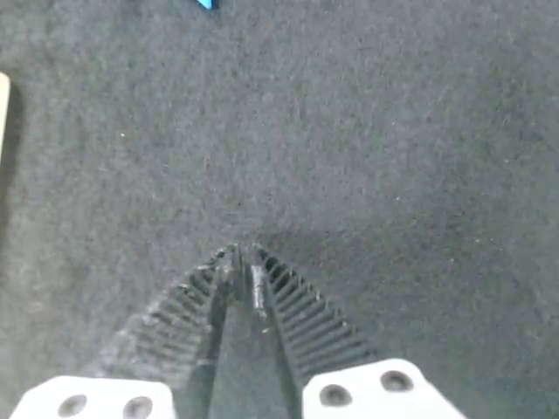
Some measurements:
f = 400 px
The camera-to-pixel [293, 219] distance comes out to 134 mm.
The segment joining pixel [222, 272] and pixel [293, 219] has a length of 34 mm.
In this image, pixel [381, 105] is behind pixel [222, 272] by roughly 24 mm.
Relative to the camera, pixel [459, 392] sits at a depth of 140 mm.
